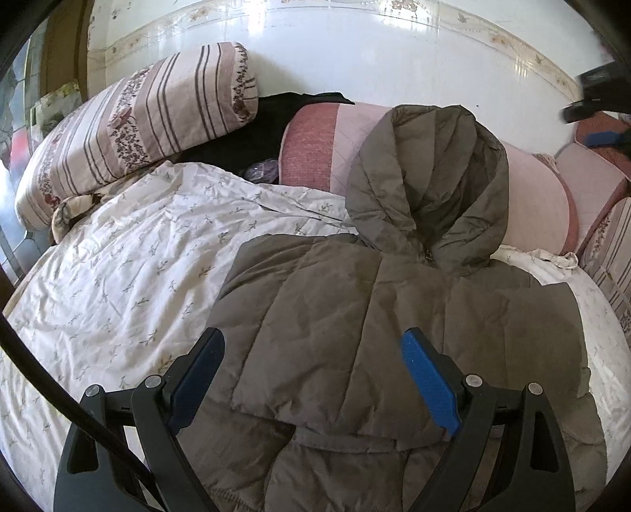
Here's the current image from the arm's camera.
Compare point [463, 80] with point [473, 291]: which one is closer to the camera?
Point [473, 291]
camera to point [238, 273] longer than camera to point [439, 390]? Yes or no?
Yes
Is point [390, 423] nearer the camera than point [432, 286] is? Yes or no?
Yes
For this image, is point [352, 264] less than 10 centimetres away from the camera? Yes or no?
No
